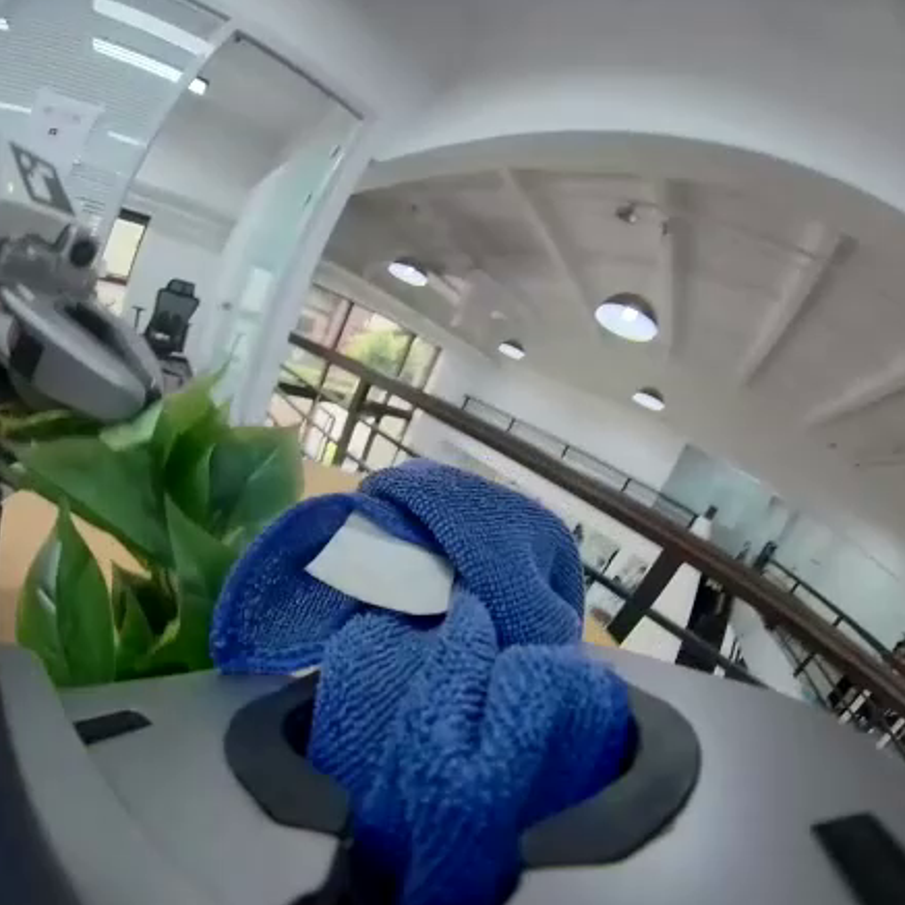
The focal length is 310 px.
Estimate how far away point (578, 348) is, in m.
5.356
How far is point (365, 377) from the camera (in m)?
1.321
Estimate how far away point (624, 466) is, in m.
5.424
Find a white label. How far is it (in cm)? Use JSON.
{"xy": [382, 560], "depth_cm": 7.3}
